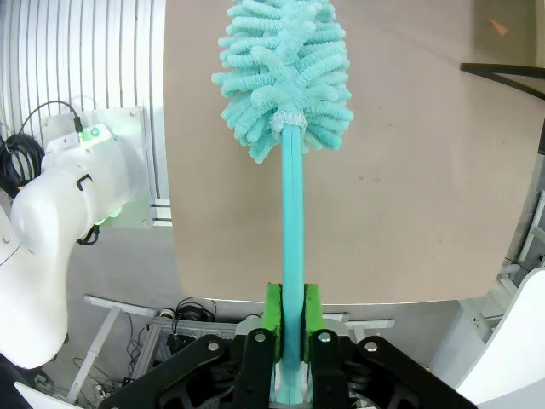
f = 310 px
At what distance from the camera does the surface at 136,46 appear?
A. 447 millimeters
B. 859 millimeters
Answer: A
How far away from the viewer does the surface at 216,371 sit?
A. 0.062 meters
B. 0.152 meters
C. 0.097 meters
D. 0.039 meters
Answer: C
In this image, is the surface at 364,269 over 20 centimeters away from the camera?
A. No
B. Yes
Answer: B
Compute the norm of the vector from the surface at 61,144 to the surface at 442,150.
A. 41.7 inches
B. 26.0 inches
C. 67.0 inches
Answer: B
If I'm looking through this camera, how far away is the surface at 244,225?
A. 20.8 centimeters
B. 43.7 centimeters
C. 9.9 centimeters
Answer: B
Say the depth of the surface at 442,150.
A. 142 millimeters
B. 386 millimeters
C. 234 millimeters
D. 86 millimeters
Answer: B
